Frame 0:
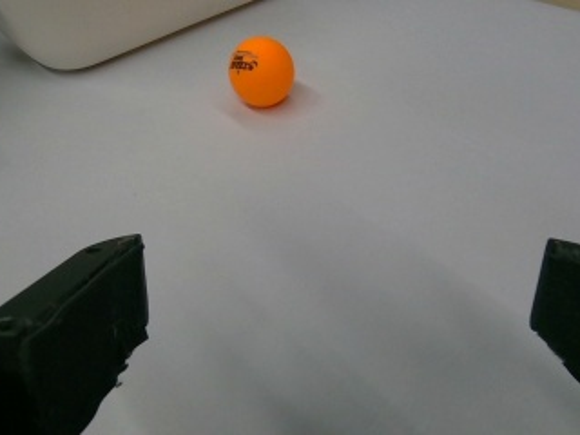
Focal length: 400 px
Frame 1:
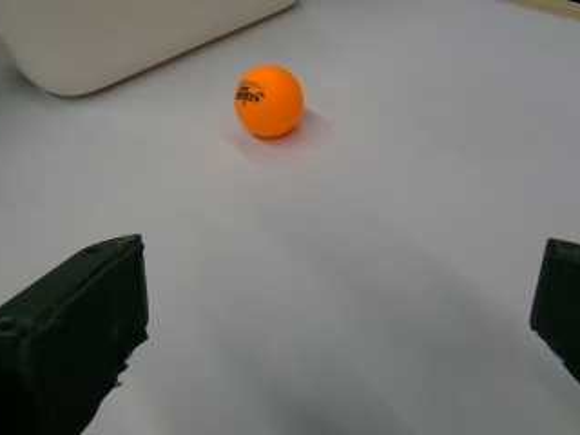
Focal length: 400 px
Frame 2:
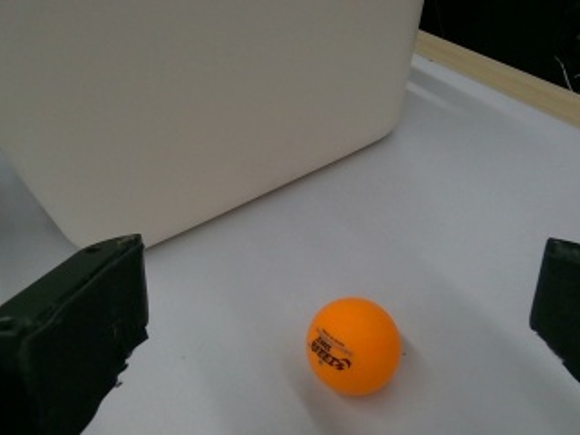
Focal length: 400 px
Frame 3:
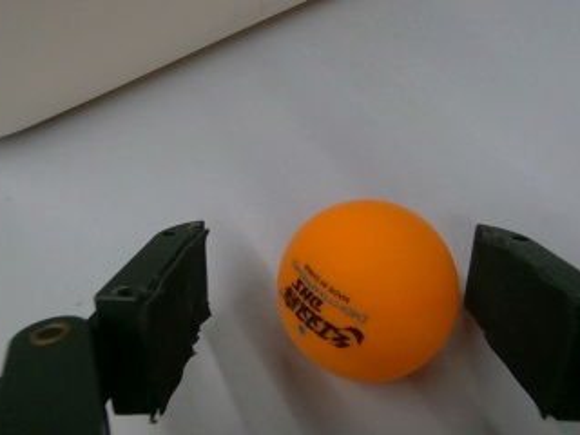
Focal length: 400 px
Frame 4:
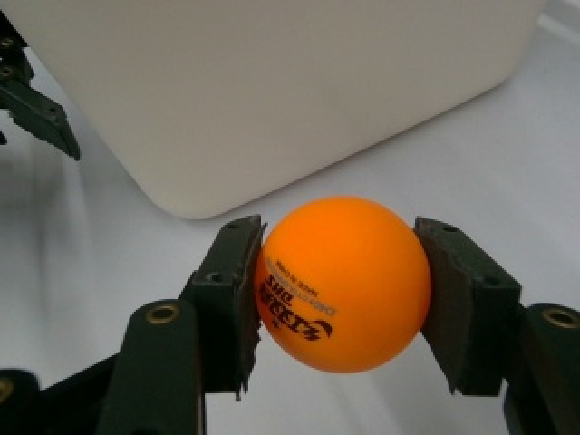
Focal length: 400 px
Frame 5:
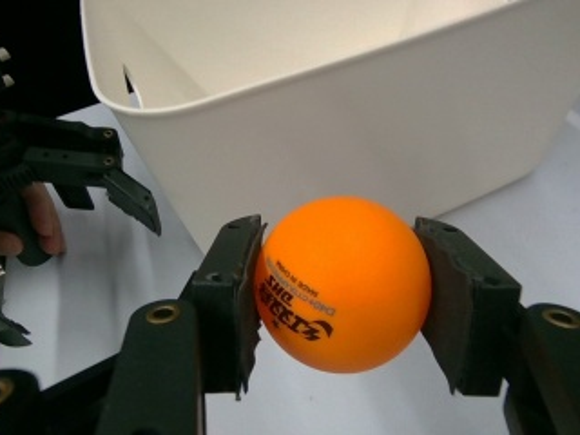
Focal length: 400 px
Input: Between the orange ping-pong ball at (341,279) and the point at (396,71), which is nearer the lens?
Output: the orange ping-pong ball at (341,279)
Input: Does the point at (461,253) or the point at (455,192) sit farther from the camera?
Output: the point at (455,192)
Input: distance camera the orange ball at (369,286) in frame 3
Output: about 7.3 centimeters
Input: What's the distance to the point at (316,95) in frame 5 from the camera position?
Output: about 14.4 centimeters
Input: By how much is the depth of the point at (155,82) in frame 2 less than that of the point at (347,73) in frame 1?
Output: 11.3 centimeters
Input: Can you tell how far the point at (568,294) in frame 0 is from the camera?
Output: about 8.0 centimeters
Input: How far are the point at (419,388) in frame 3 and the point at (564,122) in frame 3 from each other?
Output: about 10.8 centimeters
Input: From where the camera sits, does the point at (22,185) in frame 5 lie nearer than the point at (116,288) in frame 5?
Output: yes
